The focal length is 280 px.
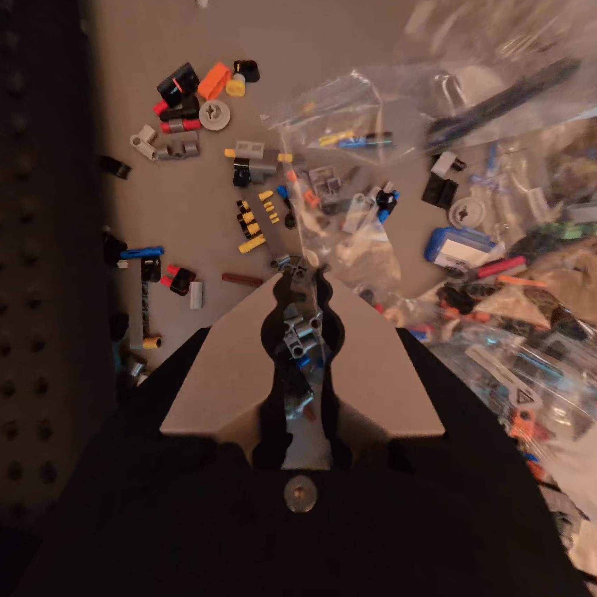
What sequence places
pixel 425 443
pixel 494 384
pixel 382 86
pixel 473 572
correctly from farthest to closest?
1. pixel 382 86
2. pixel 494 384
3. pixel 425 443
4. pixel 473 572

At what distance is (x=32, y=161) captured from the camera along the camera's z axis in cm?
15.4

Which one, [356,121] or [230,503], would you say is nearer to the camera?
[230,503]

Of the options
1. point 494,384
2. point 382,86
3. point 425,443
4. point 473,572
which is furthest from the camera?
point 382,86

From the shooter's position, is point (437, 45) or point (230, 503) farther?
point (437, 45)

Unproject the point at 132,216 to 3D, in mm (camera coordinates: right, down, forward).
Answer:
(-103, -51, 176)

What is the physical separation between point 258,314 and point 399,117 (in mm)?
148

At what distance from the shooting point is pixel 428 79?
0.159 metres

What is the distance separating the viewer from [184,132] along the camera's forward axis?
0.569ft

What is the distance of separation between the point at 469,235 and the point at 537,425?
100 mm

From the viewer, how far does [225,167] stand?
175mm

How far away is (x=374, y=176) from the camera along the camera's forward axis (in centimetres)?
16.9

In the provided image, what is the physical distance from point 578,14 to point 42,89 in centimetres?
29.8

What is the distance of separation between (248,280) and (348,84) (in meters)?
0.129

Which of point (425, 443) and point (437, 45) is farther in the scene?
point (437, 45)

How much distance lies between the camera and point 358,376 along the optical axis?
76 millimetres

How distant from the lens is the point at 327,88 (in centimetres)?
16.5

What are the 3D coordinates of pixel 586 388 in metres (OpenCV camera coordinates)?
(0.135, 0.042, 0.128)

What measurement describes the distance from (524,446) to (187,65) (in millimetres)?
268

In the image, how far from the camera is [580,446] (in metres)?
0.122

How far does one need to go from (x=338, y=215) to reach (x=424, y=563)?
15.0 cm

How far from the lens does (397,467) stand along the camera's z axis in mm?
61

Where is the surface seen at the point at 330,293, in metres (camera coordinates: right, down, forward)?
(0.013, -0.002, 0.114)
